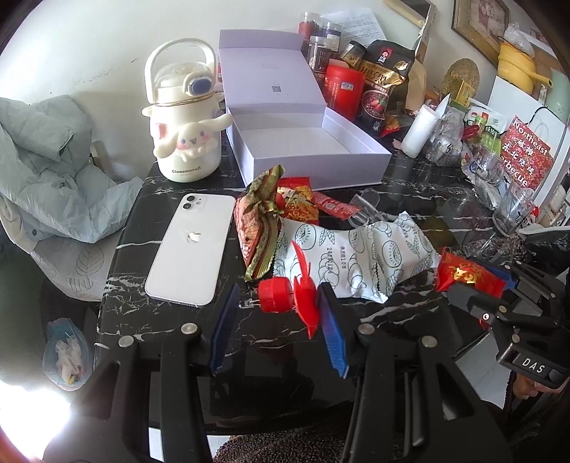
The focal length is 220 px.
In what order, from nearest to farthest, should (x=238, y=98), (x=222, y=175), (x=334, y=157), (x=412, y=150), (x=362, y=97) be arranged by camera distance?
1. (x=334, y=157)
2. (x=222, y=175)
3. (x=238, y=98)
4. (x=412, y=150)
5. (x=362, y=97)

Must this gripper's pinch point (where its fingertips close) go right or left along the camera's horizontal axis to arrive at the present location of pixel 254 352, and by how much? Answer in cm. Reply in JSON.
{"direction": "left", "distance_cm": 1.9}

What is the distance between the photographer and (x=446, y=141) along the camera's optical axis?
391 millimetres

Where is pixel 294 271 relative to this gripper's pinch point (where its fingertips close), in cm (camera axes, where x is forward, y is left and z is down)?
(4.9, -1.4, 0.1)

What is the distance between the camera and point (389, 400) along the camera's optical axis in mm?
41

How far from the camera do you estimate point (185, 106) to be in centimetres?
20.7

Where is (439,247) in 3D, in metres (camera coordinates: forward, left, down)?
(0.256, -0.236, 0.028)

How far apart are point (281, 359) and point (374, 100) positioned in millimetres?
595

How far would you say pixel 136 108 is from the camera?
56.7 cm

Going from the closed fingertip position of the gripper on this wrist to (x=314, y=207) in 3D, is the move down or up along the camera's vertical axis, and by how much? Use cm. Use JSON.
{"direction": "up", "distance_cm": 5.9}

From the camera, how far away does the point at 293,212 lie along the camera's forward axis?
237 millimetres

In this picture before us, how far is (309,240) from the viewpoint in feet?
0.638

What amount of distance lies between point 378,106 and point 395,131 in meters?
0.081

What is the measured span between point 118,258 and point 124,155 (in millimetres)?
735

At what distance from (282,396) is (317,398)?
0.028 m

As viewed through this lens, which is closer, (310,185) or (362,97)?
(310,185)

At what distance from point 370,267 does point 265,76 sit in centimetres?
45.6

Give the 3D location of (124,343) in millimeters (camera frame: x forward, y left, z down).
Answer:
(60, 59, 45)

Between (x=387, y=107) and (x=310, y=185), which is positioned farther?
(x=387, y=107)

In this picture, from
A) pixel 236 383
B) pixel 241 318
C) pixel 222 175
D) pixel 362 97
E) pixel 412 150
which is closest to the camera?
pixel 236 383

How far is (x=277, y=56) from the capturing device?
43.5 cm

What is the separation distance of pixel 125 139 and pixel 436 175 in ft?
3.341

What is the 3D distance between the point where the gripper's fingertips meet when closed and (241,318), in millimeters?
72

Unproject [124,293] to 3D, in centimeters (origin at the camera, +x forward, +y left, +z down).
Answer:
(17.5, 15.6, 6.6)

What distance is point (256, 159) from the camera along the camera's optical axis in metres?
0.239

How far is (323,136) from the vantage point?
43.7 cm
